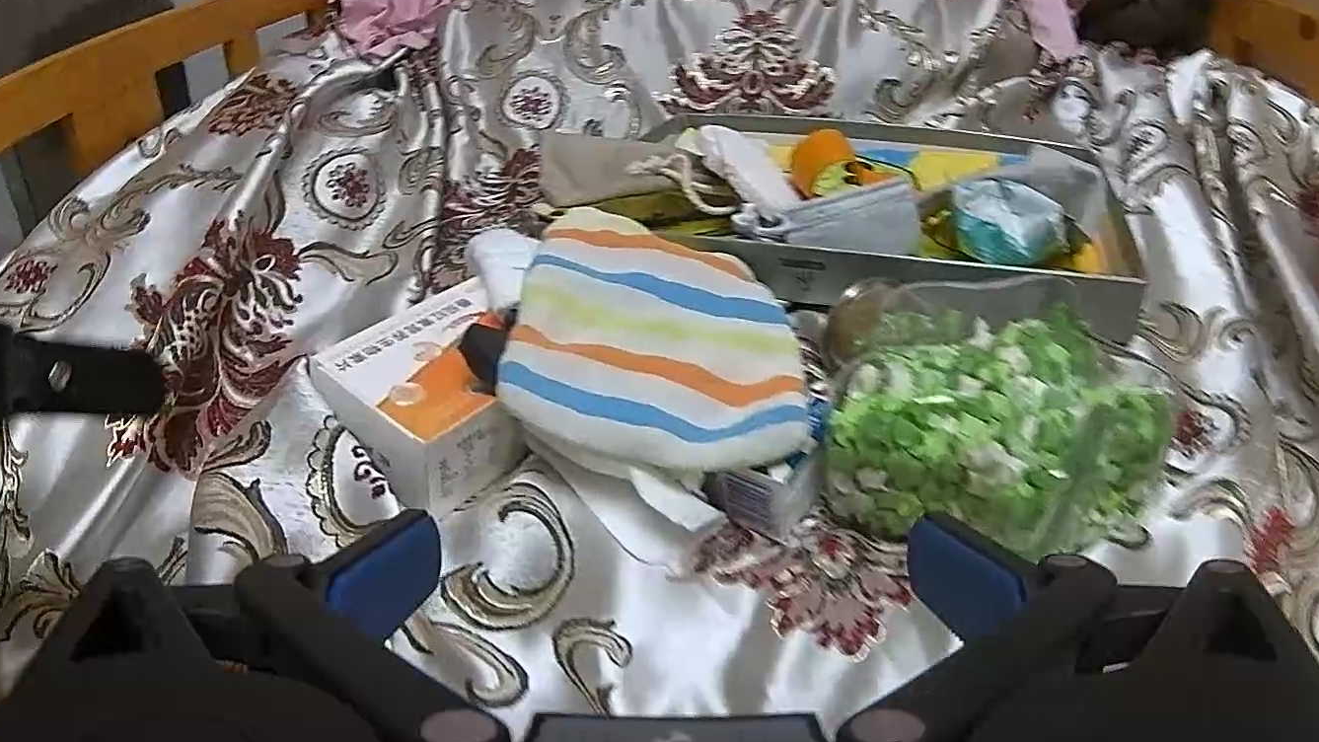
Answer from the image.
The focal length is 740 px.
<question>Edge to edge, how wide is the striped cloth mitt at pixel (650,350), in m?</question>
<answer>0.118</answer>
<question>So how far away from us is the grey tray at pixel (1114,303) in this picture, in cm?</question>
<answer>31.2</answer>
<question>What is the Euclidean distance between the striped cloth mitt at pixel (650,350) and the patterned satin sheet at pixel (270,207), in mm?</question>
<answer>276</answer>
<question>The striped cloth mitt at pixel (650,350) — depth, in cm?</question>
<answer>28.5</answer>
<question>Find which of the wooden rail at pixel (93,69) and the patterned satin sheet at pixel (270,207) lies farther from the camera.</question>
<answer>wooden rail</answer>
